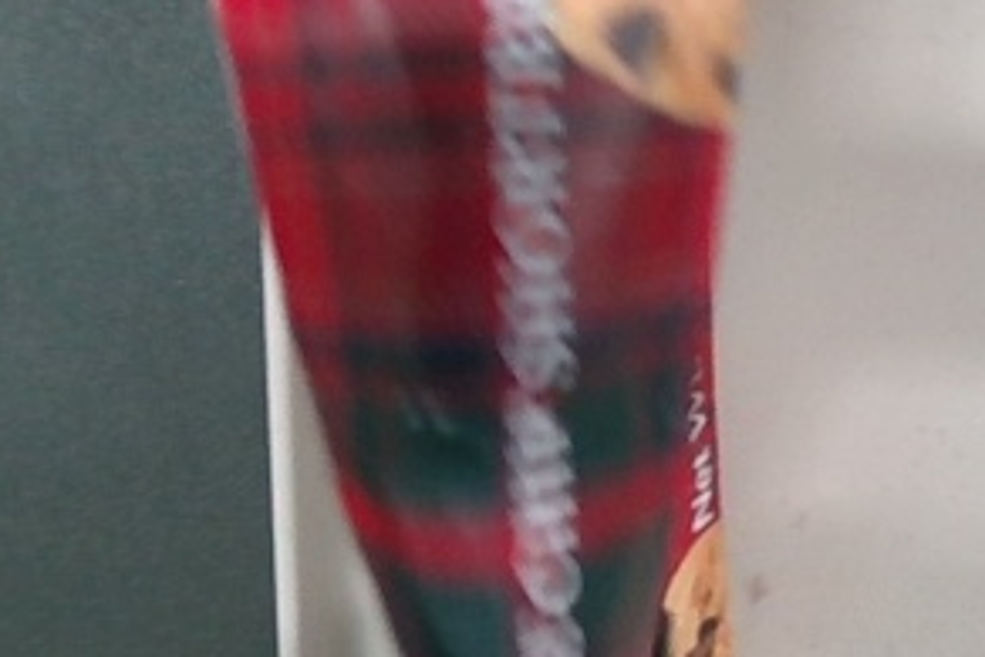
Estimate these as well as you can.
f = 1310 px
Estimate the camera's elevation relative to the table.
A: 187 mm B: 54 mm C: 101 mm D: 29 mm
A
